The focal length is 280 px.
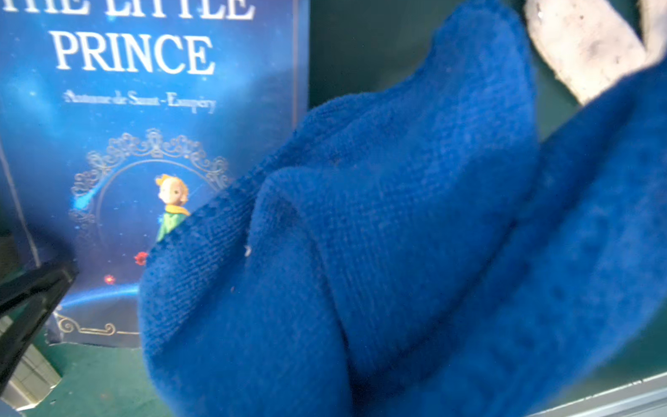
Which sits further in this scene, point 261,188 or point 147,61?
point 147,61

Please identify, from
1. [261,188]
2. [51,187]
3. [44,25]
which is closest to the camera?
[261,188]

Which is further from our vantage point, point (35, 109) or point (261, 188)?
point (35, 109)

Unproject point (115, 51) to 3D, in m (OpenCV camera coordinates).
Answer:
(-0.091, -0.060, 0.115)

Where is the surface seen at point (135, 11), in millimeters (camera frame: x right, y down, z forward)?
(-79, -73, 111)

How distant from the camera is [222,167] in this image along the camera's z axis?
133 millimetres

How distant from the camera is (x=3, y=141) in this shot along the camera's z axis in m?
0.124

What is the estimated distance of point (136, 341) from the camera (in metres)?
0.162

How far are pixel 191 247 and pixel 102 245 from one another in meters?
0.105

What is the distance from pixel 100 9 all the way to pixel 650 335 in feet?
1.186

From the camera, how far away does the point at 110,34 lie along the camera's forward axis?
11.3 cm

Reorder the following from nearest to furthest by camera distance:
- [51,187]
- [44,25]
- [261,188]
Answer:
[261,188], [44,25], [51,187]

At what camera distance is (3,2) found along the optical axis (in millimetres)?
107

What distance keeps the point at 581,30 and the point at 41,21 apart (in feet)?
0.760

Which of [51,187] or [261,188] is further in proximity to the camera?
[51,187]

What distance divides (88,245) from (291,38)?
138mm

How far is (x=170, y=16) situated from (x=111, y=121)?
5.0 cm

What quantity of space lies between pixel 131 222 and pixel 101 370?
10.0 centimetres

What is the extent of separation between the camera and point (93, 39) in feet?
0.372

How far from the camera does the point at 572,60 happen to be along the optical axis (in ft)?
0.449

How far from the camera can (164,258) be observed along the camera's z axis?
7.5 centimetres

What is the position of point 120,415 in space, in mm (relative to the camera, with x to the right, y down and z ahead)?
(-139, 126, 183)

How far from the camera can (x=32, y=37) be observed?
0.112 metres
